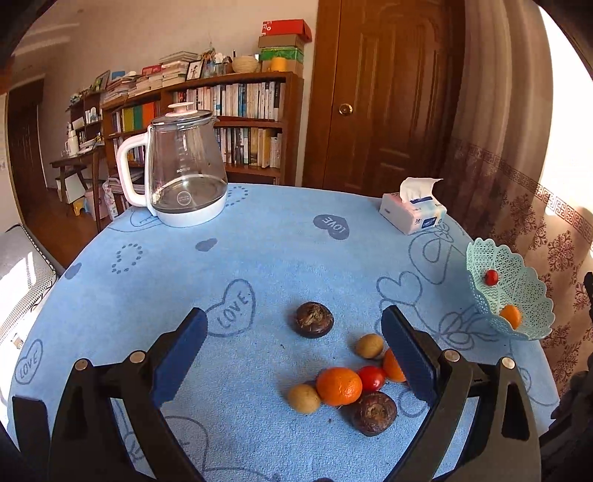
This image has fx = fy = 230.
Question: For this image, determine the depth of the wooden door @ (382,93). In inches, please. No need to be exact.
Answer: Close to 37 in.

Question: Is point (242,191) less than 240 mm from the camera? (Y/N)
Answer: N

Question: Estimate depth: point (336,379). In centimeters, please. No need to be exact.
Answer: I'd say 16 cm.

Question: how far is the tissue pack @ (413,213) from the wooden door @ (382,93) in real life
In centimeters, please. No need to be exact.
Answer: Best guess: 98 cm.

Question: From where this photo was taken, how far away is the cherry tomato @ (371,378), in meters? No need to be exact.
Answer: About 0.17 m.

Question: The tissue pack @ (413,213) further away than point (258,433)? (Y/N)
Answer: Y

